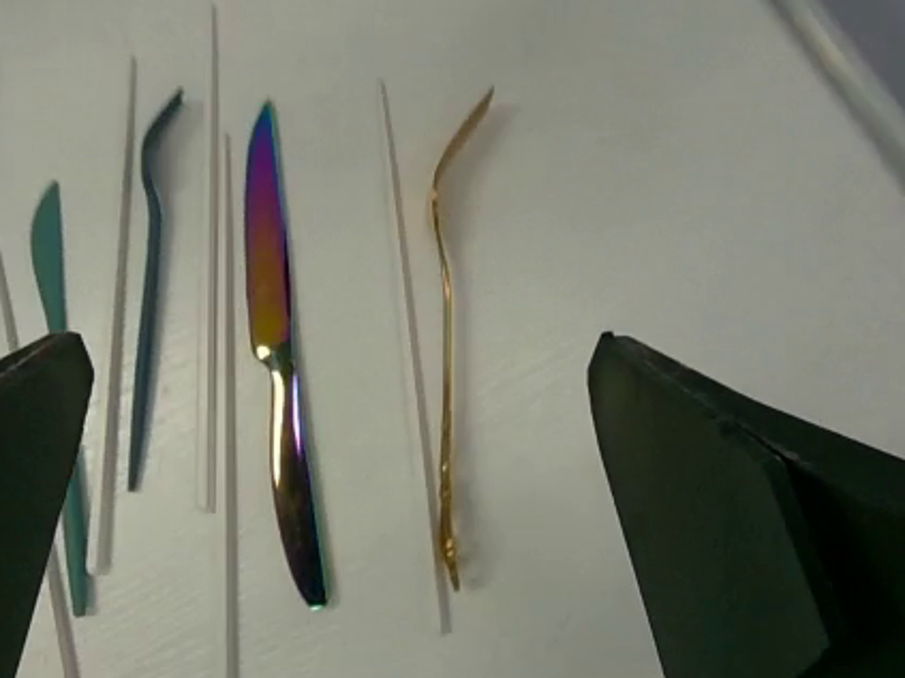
> Is more or less of the teal knife seen at (48, 227) found on the photo's right half than on its left half?
A: more
B: less
B: less
> To approach the teal knife seen at (48, 227) from the side facing the thin white stick seen at (418, 426), do I come in from the right or left, in the camera view?
A: left
B: right
B: right
> Which side of the photo, bottom or top, should a crop start from so that the thin white stick seen at (418, 426) disappears before the gold utensil seen at (480, 110)?
A: bottom
B: top
A: bottom
> If a conveyor moved the gold utensil seen at (480, 110) sideways until it reached the gripper, would it carry the gold utensil seen at (480, 110) left or right in the camera image?
A: right
B: left
B: left
> If the wrist camera were remounted upside down, on which side of the gold utensil seen at (480, 110) would the gripper show up in its photos, right or left?
A: left
B: right
B: right
